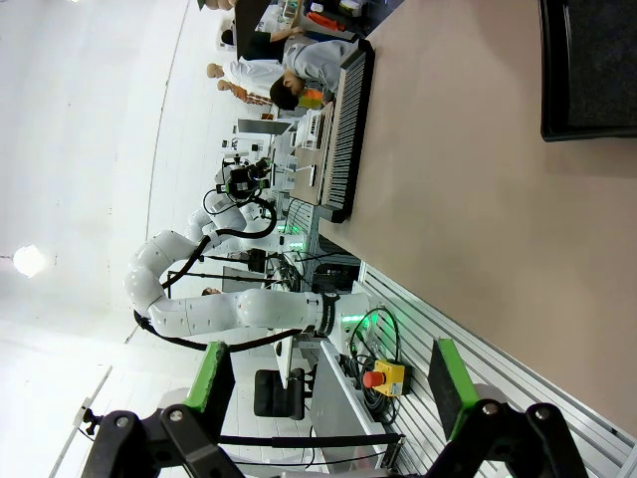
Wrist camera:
The depth of the point at (x=607, y=403) is 0.2 m.
Of the point at (x=599, y=179) and the point at (x=130, y=88), the camera is closer to the point at (x=599, y=179).
Between the point at (x=34, y=196) and the point at (x=389, y=362), the lens is nearest to the point at (x=389, y=362).
The actual distance between the point at (x=389, y=362) and the point at (x=130, y=88) is close to 5.0 m.
From the look of it, the point at (x=117, y=354) is 3.8 m from the camera.
